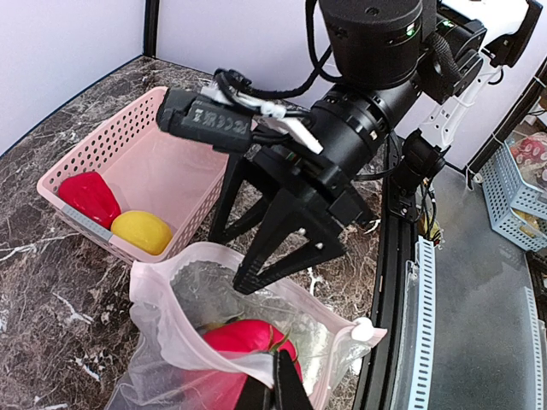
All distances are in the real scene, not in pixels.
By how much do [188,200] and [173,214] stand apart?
3.5cm

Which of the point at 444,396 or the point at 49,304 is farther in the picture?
the point at 444,396

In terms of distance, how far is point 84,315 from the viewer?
296mm

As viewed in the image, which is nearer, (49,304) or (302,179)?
(302,179)

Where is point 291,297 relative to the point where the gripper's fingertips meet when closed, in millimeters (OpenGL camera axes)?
(16, -14, -119)

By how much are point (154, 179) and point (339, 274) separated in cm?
32.6

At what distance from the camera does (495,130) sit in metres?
0.599

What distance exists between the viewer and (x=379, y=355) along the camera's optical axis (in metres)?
0.351

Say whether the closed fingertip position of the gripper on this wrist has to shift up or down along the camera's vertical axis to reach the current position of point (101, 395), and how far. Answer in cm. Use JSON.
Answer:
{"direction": "down", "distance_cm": 16.0}

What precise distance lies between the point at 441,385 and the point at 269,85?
773 millimetres

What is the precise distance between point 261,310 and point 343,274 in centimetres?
23.4

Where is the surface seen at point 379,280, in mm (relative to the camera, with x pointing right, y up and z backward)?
(179, -118, -432)

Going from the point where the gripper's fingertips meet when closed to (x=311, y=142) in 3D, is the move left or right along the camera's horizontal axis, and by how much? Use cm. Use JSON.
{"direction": "right", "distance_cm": 2.3}

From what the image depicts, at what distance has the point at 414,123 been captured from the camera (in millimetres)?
699

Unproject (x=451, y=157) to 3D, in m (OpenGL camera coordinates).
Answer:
(0.533, 0.139, -0.719)

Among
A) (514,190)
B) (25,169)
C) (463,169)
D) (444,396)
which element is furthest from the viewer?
(463,169)

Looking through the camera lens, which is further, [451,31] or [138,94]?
[138,94]

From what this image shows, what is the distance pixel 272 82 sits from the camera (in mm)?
738

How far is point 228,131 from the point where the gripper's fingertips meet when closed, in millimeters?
109

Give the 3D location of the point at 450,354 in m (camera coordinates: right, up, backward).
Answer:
(0.300, -0.240, -0.368)

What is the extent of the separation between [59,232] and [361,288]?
458mm

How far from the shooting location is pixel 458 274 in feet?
1.569

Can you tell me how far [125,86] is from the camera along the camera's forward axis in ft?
1.960

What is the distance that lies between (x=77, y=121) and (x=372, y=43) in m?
0.578

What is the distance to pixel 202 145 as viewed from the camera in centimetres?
52.0

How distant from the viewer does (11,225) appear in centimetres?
33.0

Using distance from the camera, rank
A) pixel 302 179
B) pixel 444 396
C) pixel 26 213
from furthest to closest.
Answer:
pixel 26 213 > pixel 444 396 > pixel 302 179
